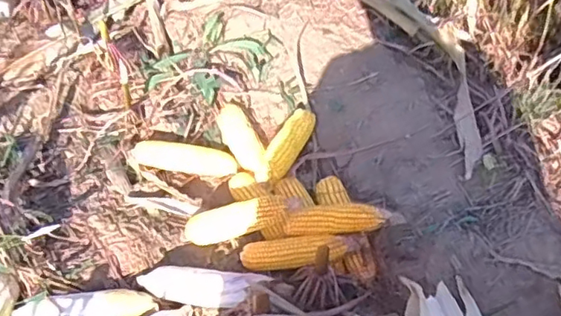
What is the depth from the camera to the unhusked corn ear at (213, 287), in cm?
91.9
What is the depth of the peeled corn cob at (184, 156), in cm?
112.7
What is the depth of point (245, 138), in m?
1.09
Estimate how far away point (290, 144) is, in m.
1.05
